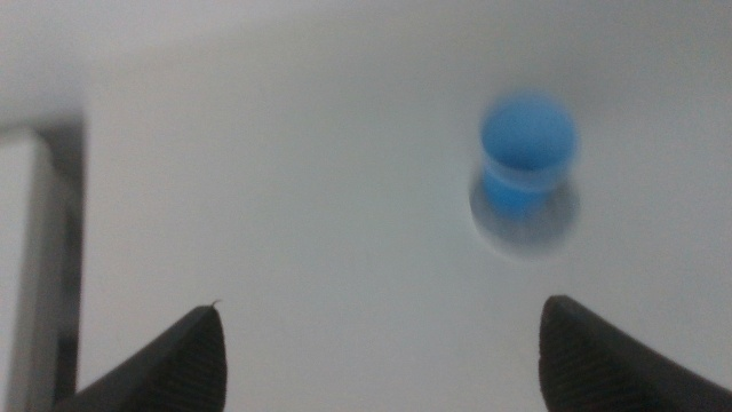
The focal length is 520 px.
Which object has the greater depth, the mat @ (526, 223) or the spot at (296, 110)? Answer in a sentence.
It would be the spot at (296, 110).
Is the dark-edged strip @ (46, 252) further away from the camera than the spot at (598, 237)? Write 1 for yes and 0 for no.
1
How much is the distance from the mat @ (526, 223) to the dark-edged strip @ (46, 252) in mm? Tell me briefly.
Straight line: 444 millimetres.
